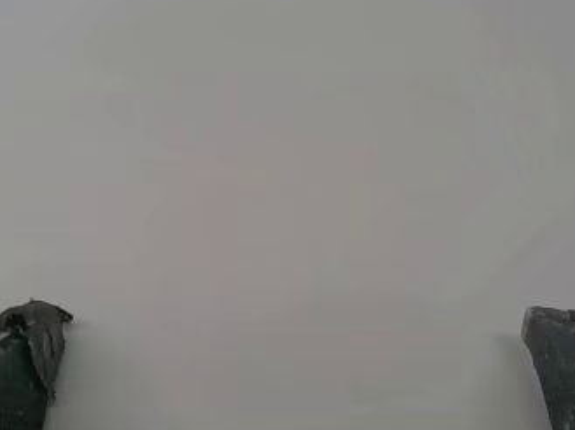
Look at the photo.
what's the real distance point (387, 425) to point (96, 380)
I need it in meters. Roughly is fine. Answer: Looks like 0.04 meters.
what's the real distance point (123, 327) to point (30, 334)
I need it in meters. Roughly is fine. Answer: Looks like 0.02 meters.
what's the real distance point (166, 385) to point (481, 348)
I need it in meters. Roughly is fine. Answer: Looks like 0.05 meters.
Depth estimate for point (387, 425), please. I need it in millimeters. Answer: I'd estimate 100 millimeters.
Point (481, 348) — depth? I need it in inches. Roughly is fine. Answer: Somewhere near 4 inches.
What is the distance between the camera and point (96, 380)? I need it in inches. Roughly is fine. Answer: Around 4 inches.
